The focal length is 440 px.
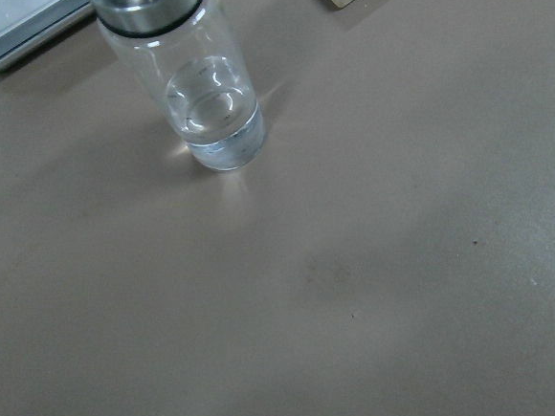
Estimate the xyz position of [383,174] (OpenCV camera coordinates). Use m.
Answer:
(0.076, -0.024, 0.315)

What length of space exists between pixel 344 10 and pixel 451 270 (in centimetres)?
21.9

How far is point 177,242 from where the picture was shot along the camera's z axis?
32.2 centimetres

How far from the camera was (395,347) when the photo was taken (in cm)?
28.4

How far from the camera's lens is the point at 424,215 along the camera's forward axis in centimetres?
30.3

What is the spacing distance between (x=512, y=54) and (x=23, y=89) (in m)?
0.39

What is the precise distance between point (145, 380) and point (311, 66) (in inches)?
10.15

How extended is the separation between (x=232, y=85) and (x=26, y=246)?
0.21 meters

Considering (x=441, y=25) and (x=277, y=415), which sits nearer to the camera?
(x=277, y=415)

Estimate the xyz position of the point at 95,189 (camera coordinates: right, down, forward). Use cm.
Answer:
(-14.0, -1.4, 34.2)

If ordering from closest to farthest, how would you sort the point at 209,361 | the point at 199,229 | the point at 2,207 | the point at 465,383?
the point at 465,383 < the point at 209,361 < the point at 199,229 < the point at 2,207

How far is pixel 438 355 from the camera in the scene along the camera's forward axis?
0.28 m

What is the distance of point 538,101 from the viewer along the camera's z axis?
0.31 m

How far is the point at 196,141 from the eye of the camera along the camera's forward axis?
0.29 metres

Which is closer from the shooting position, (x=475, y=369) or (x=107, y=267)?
(x=475, y=369)

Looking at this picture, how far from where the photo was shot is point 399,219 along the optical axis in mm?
305

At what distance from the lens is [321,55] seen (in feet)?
1.14

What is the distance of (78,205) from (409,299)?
0.25m

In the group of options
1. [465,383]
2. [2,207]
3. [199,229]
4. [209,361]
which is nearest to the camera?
[465,383]

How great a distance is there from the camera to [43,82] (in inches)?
14.78

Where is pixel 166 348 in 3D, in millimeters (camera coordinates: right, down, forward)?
(-75, 95, 304)

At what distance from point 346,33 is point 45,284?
298 millimetres

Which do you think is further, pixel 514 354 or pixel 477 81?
pixel 477 81
